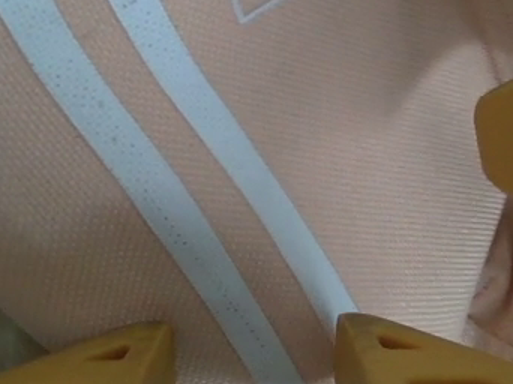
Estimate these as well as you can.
With the camera unmoved, the horizontal direction the pencil case at pixel (39, 42) must move in to be centred is right.
The vertical direction in the image that takes the gripper away from the pencil case at pixel (39, 42) is down.
